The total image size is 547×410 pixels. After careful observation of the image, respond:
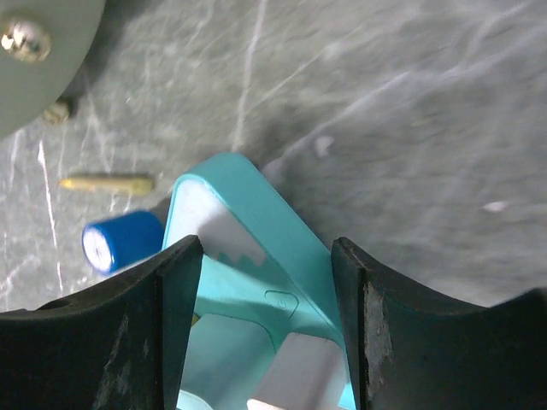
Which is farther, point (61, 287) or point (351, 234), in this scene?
point (61, 287)

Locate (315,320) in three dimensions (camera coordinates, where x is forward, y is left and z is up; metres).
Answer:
(0.134, -0.014, -0.047)

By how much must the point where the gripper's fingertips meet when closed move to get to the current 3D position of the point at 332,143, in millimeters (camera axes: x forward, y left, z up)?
(9, -28, 45)

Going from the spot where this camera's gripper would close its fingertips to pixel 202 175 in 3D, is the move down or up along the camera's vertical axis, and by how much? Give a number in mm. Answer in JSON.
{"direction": "up", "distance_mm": 28}

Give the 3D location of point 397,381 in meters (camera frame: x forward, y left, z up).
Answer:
(0.069, -0.025, -0.037)

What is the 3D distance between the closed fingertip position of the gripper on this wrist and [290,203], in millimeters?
33

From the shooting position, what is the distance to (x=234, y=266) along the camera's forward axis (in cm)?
14.3

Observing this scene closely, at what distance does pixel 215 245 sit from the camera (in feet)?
0.472

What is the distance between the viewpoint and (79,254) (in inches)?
11.49

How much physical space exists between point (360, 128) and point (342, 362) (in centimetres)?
9.9

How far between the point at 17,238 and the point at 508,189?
0.426 m

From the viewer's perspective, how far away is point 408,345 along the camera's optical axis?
0.061 m

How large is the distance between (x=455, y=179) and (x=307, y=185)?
67 millimetres

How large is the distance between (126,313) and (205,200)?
0.064 meters

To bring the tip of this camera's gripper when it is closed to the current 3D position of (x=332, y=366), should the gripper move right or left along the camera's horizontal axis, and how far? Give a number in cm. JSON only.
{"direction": "right", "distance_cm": 2.3}

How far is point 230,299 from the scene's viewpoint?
0.499 feet

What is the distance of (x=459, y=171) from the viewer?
0.443 feet

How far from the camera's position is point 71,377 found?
6.1 cm

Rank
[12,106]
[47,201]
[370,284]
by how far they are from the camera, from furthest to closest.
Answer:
1. [47,201]
2. [12,106]
3. [370,284]

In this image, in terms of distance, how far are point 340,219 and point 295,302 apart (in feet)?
0.163

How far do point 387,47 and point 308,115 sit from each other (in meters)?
0.045

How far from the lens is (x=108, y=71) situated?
22.5cm

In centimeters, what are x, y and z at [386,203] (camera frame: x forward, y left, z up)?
(15.2, -4.8, 0.0)

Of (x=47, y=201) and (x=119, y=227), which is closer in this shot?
(x=119, y=227)

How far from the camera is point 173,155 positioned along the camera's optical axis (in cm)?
21.1

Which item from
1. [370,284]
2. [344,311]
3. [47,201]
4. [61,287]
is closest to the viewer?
[370,284]
